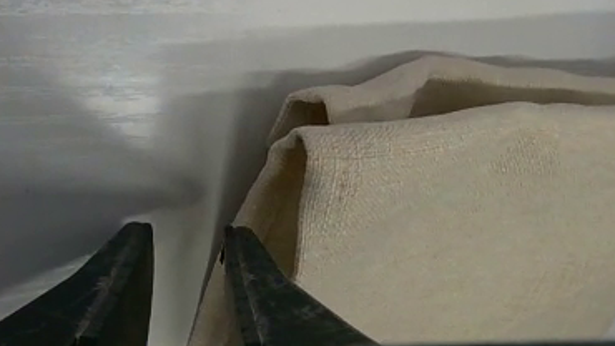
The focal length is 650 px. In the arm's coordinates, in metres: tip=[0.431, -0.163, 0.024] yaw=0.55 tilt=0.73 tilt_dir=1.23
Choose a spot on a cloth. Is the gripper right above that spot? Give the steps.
Cloth: pixel (452, 200)
Spot straight below the gripper: (162, 214)
Error right in the picture ≈ 0.095 m
Error up in the picture ≈ -0.021 m, after correcting for the viewing angle (in raw pixels, the point is above the landing spot)
Picture right, in the arm's axes = (cos(yaw), sin(yaw)) = (cos(0.55), sin(0.55)) = (0.853, 0.523)
Picture up, in the arm's axes = (-sin(yaw), cos(yaw)) = (-0.523, 0.853)
Move = error right × picture right + error up × picture up = 0.095 × (0.853, 0.523) + (-0.021) × (-0.523, 0.853) = (0.092, 0.032) m
Target = tip + move = (0.431, -0.163) + (0.092, 0.032) = (0.523, -0.131) m
Length of the move = √(0.092² + 0.032²) = 0.097 m
Lined up (within 0.02 m)? 0.097 ≥ 0.02, so no
